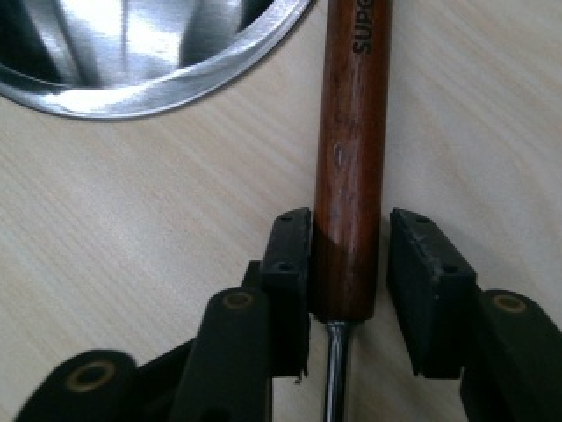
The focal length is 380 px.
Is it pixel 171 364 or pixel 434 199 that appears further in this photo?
pixel 434 199

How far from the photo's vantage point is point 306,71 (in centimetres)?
12.1

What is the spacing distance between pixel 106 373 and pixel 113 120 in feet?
0.30

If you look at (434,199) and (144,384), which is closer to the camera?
(144,384)

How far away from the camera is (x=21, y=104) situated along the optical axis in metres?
0.13

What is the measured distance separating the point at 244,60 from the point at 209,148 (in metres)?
0.03

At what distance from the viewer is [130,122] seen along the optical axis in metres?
0.13

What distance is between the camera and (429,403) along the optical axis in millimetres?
108

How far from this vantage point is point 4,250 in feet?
0.42

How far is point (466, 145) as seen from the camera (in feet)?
0.37

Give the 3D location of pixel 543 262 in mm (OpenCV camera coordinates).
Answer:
(78, 15, 106)

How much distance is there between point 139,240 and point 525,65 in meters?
0.13

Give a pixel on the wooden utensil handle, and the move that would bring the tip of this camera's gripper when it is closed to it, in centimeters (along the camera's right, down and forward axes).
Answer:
[350, 166], offset (-0.2, -1.7, -2.6)

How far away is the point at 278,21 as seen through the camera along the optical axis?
12.0 cm

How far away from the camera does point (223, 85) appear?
122 millimetres

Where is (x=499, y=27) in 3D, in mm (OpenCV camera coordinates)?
(68, -58, 113)

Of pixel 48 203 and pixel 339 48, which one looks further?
pixel 48 203

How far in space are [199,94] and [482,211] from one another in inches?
3.71
